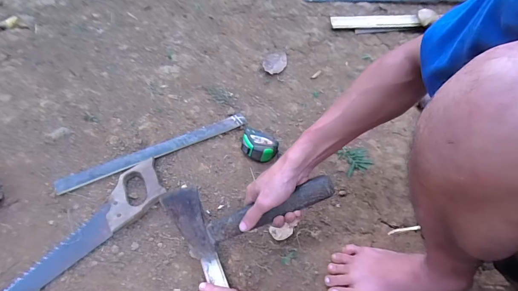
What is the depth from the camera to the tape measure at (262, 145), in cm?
65.3
